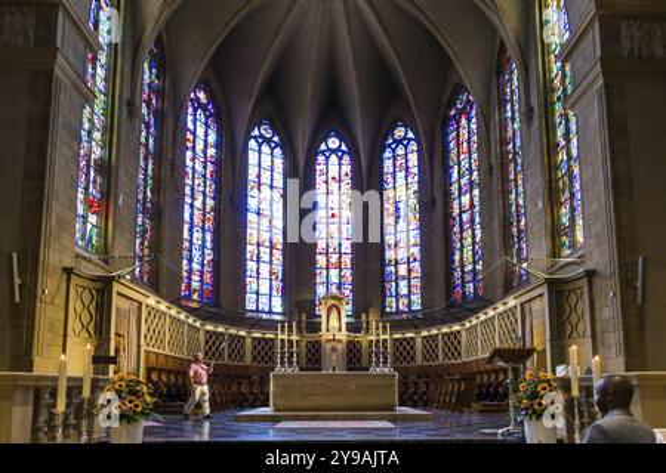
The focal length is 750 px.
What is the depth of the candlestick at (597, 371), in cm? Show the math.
Edge pixels: (596, 354), (595, 384)
Actual size ≈ 30.5 cm
Size in the image = √((596 − 595)² + (384 − 354)²) = 30 px
Distance = focal length × actual size / size in the image = 750 × 30.5 / 30 = 762.5 cm
